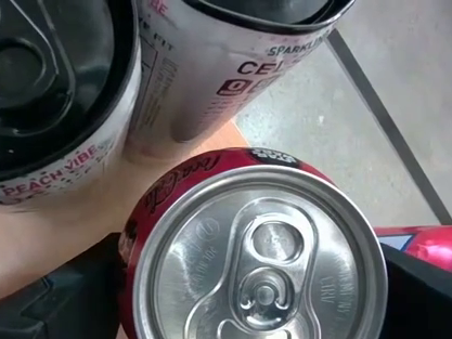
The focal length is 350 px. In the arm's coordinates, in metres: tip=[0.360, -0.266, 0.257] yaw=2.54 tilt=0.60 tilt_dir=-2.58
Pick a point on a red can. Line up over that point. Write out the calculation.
Red can: pixel (260, 283)
Going straight down, the gripper lands at: (247, 252)
Error right in the picture ≈ -0.009 m, after correcting for the viewing angle (in raw pixels, the point is right of the landing spot)
Error up in the picture ≈ -0.008 m
Picture right, in the arm's axes = (cos(yaw), sin(yaw)) = (cos(2.54), sin(2.54)) = (-0.824, 0.566)
Picture up, in the arm's axes = (-sin(yaw), cos(yaw)) = (-0.566, -0.824)
Move = error right × picture right + error up × picture up = -0.009 × (-0.824, 0.566) + (-0.008) × (-0.566, -0.824) = (0.012, 0.001) m
Target = tip + move = (0.360, -0.266) + (0.012, 0.001) = (0.372, -0.265) m
Distance to move = √(0.012² + 0.001²) = 0.012 m
Lined up before moving (within 0.02 m)? 0.012 < 0.02, so yes
